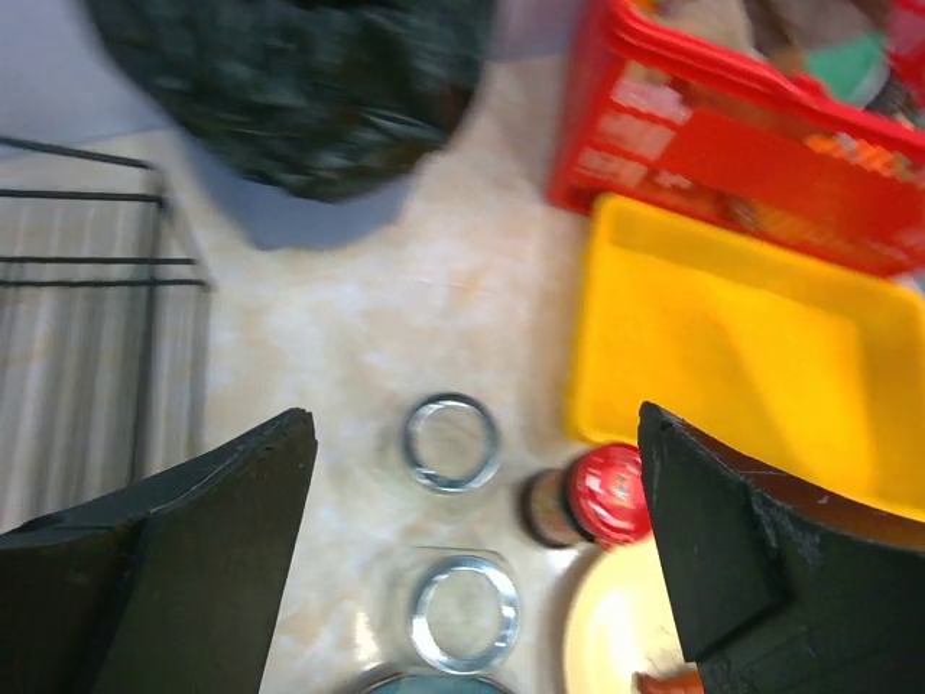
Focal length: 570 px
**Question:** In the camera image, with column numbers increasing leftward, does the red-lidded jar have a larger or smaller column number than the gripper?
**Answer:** smaller

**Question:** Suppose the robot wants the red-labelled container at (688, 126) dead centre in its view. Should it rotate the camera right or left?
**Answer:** right

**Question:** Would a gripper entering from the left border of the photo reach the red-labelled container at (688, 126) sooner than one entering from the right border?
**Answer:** no

